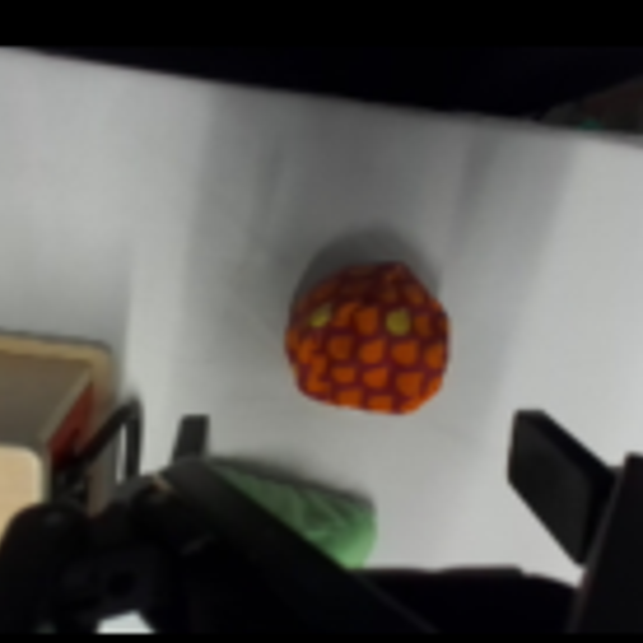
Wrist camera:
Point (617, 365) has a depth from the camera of 30.4 centimeters.
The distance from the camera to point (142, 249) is 26.0 centimeters.
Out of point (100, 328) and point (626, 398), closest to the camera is point (100, 328).
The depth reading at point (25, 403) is 20.8 centimeters.
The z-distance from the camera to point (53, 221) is 25.1 centimeters.
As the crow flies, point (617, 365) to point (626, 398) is 1.9 centimeters.
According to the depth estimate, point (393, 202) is 27.1 centimeters from the camera.
